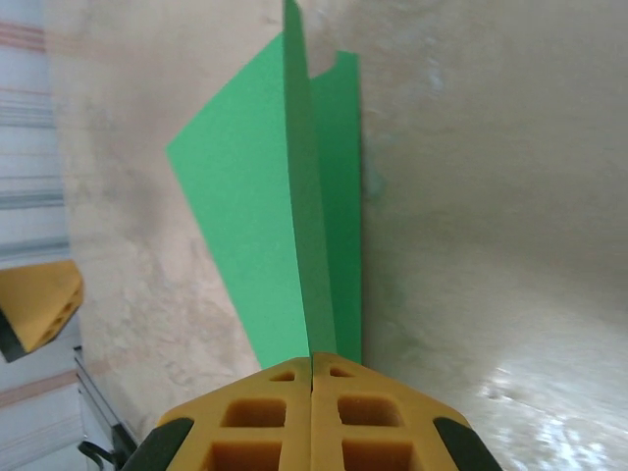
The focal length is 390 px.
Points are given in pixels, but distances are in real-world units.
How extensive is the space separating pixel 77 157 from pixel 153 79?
9.84 inches

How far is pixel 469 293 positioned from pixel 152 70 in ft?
0.869

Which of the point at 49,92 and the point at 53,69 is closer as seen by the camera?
the point at 53,69

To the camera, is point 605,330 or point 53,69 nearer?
point 605,330

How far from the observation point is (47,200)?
56.1 centimetres

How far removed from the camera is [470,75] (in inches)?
4.62

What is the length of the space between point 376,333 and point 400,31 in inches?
4.46

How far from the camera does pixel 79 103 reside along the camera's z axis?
0.427m

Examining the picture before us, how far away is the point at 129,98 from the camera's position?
0.319m

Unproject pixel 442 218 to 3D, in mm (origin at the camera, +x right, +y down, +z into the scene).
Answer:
(44, -5, 131)

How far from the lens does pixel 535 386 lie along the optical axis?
4.55 inches

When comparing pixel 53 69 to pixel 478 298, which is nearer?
pixel 478 298

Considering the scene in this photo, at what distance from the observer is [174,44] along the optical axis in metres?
0.250

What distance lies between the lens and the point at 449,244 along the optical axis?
130 millimetres

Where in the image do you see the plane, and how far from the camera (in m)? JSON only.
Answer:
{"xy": [265, 226], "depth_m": 0.144}

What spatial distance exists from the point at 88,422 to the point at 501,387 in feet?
2.306

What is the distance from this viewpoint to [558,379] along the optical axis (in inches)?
4.35

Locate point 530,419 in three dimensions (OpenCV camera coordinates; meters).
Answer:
(0.067, 0.057, 0.118)
